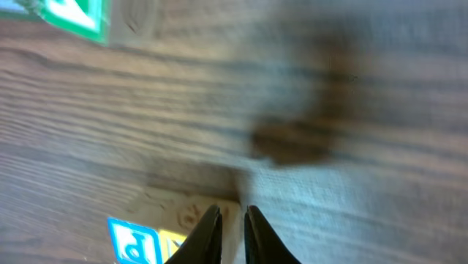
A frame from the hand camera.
- Give the horizontal offset in the image from the fingertips to the teal-sided cube near [114, 22]. Use mm. Tell me briefly.
- Something like 57 millimetres left.
- how far is the teal-sided cube near [114, 22] in front of gripper along the direction its pointing
Use mm. Tell me briefly.
- About 53 millimetres.
